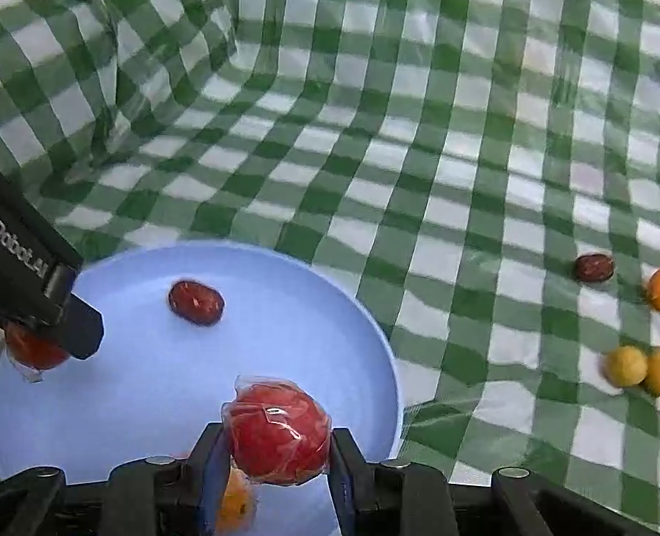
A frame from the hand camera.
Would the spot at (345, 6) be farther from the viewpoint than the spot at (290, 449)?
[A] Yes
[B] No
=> A
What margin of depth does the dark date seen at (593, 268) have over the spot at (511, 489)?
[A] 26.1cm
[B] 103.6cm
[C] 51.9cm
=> A
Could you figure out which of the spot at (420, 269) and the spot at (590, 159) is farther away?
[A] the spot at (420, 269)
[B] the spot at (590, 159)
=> B
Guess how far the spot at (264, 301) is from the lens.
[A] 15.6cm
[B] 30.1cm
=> B
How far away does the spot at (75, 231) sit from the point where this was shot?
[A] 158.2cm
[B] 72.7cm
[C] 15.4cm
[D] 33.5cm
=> D
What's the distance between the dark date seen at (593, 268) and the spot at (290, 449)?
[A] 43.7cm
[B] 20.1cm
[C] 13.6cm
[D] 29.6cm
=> D
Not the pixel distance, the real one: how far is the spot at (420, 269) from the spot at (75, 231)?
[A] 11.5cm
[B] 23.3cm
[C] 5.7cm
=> B
